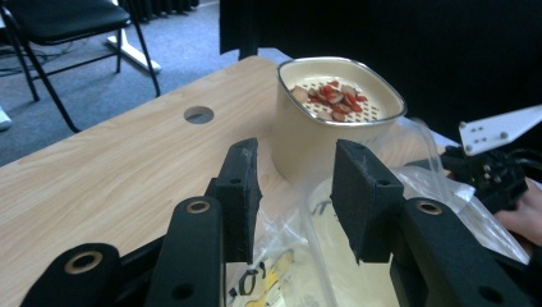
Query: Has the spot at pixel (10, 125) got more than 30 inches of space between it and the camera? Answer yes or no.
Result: yes
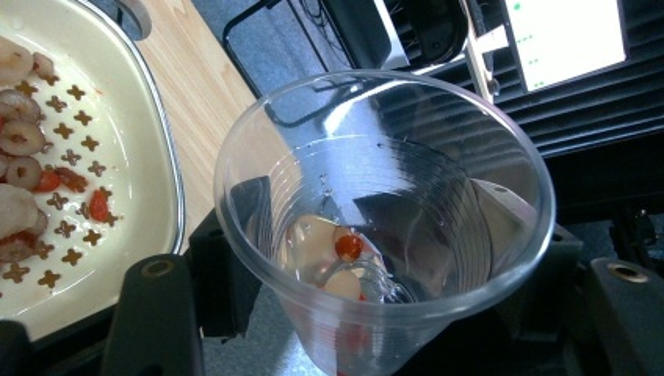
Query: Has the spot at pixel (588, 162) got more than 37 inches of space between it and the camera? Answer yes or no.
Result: yes
